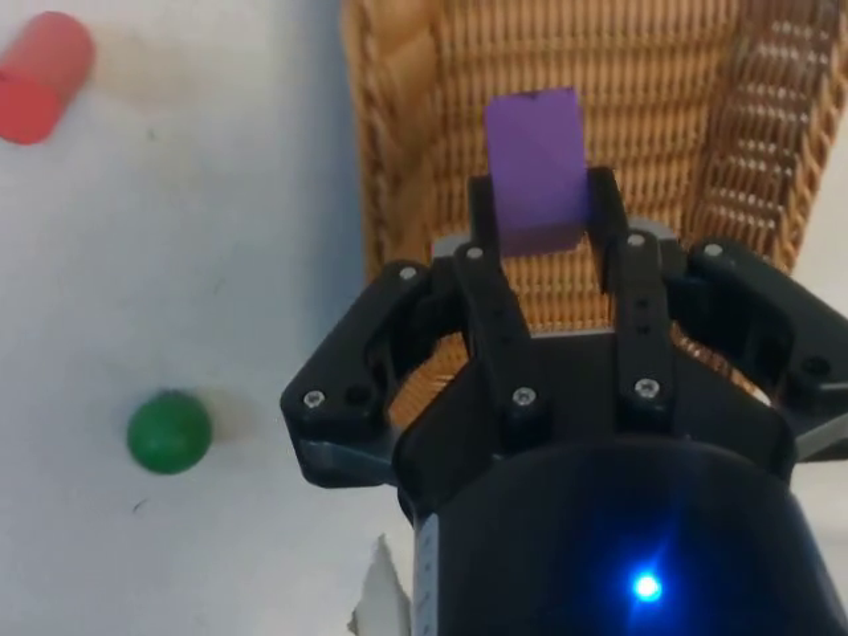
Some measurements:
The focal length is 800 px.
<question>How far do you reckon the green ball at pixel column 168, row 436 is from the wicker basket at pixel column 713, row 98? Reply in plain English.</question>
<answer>About 31.8 cm, straight-line.</answer>
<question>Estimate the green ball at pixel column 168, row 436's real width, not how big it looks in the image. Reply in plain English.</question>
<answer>About 4.4 cm across.</answer>
